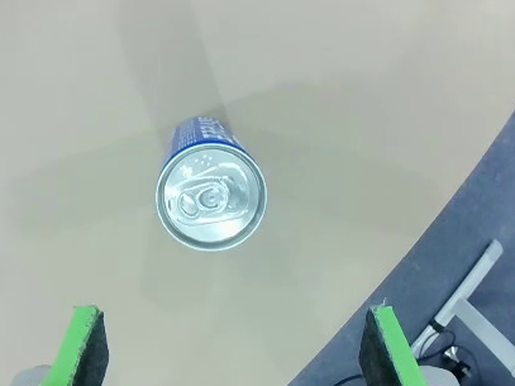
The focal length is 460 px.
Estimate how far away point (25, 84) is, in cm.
30.7
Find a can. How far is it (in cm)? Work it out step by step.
Pixel: (211, 189)
Opposite edges: (162, 169), (264, 203)
Size in the image = √((264 - 162)² + (203 - 169)²) = 108 px
Actual size ≈ 5.0 cm
Distance from the camera = focal length · actual size / size in the image = 460 · 5.0 / 108 = 21.3 cm
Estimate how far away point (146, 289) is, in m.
0.36
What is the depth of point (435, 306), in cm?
143.1
